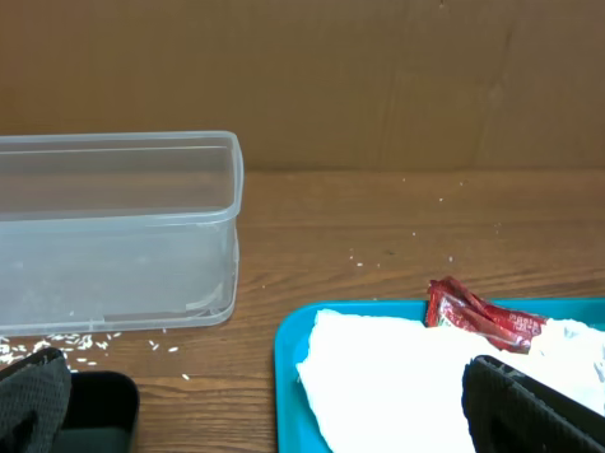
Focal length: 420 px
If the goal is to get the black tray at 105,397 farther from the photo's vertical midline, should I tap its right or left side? right
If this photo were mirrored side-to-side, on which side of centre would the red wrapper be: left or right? left
